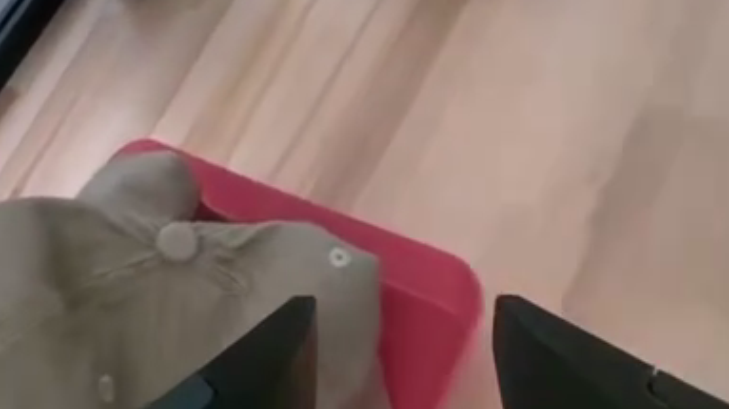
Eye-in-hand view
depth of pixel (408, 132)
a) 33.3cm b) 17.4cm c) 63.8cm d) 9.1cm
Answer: a
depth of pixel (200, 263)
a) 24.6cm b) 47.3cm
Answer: a
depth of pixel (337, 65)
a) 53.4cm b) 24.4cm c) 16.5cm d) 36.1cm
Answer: d
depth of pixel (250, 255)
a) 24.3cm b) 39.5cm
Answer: a
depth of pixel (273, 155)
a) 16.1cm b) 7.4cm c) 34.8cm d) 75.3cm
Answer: c
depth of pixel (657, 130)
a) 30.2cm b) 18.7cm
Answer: a
